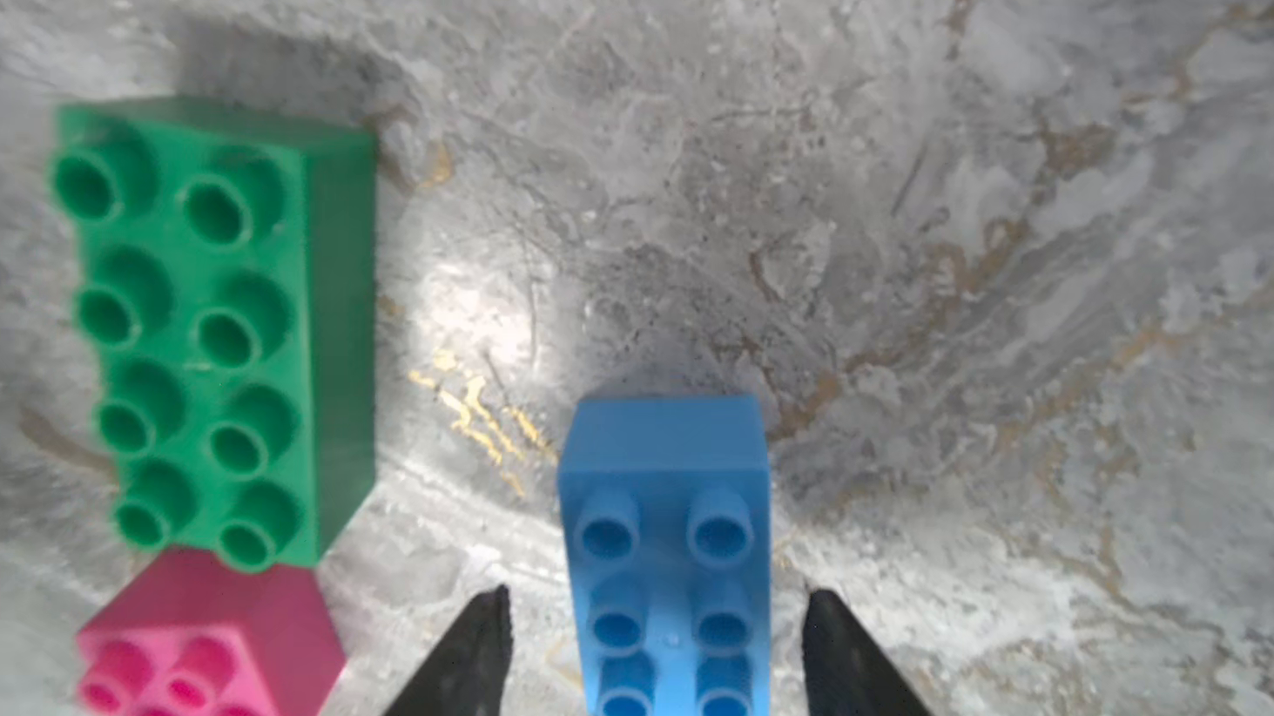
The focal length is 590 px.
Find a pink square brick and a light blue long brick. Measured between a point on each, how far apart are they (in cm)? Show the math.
Pink square brick: at (209, 660), depth ≈ 10.1 cm
Light blue long brick: at (667, 651), depth ≈ 9.1 cm
Offset across the image ≈ 7.9 cm
Depth offset = 10.1 − 9.1 = 1.0 cm
Distance = √(offset across the image² + depth offset²) = √(7.9² + 1.0²) = 8.0 cm
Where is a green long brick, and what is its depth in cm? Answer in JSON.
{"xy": [209, 327], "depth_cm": 7.9}
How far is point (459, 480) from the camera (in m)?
0.111
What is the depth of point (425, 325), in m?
0.101
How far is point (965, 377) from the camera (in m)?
0.101
